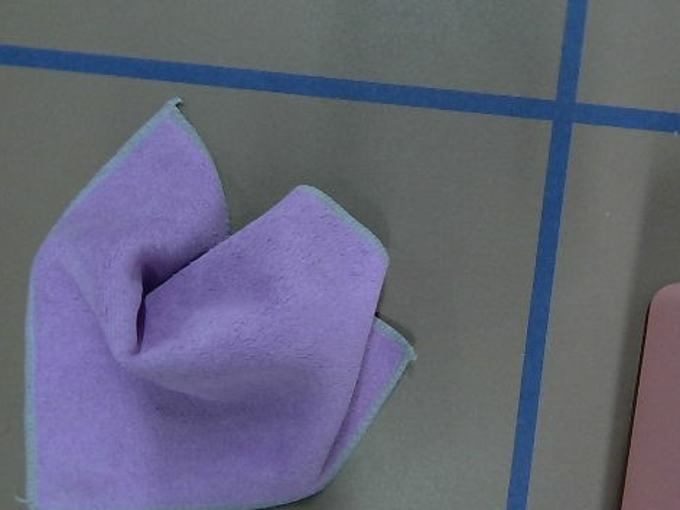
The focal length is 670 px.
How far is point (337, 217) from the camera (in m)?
0.316
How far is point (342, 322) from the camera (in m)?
0.303
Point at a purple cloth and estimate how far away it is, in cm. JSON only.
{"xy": [212, 367], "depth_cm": 28.3}
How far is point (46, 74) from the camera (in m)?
0.342
